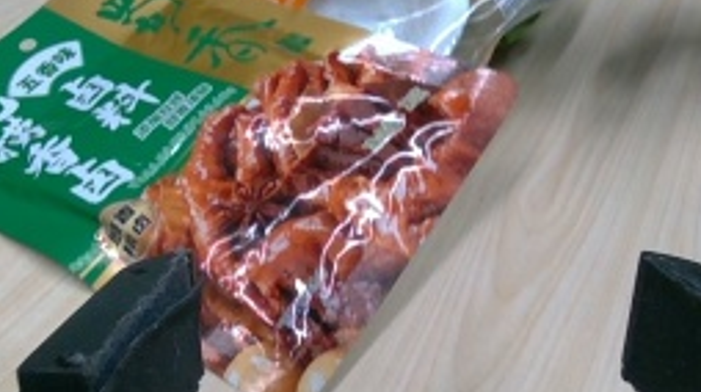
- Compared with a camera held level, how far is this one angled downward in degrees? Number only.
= 43
